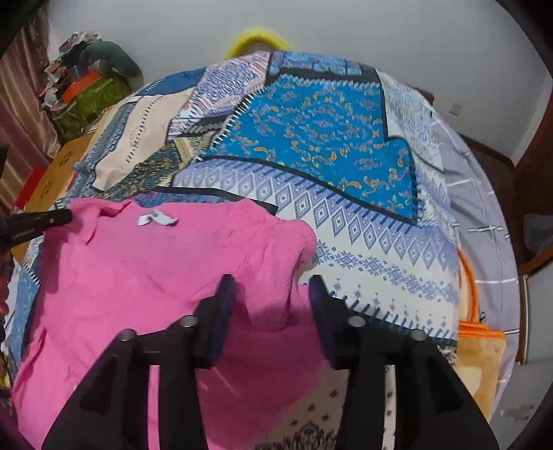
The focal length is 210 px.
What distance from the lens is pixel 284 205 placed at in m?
0.179

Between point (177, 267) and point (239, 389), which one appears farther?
point (177, 267)

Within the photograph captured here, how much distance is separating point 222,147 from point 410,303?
24.6 cm

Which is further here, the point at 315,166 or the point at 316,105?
the point at 316,105

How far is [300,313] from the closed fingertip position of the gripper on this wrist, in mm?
24

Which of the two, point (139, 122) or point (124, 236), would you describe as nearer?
point (124, 236)

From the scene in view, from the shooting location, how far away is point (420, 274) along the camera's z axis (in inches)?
6.39

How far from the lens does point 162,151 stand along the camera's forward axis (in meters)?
0.300

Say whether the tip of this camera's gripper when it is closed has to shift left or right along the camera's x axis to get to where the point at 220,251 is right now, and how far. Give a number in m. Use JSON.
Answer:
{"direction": "left", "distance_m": 0.037}

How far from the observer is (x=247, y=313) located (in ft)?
0.392

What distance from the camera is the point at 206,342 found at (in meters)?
0.069

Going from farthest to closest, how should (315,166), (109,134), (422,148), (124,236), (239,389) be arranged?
(109,134) > (422,148) > (315,166) > (124,236) > (239,389)

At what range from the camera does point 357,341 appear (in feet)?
0.222

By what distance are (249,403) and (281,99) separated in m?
0.375

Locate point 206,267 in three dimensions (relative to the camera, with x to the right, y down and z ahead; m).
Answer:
(-0.044, 0.026, 0.141)

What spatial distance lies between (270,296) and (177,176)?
0.169 meters

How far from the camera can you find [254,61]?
1.151 ft

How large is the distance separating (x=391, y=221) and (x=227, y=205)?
158 mm

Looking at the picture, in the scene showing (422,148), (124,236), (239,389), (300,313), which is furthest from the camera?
(422,148)

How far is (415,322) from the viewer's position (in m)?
0.136

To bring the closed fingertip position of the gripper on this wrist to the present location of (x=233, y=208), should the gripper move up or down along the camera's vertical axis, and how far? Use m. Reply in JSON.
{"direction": "up", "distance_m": 0.054}

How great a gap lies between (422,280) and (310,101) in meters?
0.300

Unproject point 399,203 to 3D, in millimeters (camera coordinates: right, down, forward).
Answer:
(138, -28, 196)

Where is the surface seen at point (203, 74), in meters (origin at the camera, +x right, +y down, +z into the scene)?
(-0.159, -0.371, 0.394)

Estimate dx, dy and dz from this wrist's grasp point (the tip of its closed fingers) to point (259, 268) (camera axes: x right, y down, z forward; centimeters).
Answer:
(-0.8, -1.2, 0.7)

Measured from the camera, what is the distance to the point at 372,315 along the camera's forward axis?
0.435 ft

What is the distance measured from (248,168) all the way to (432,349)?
0.636ft
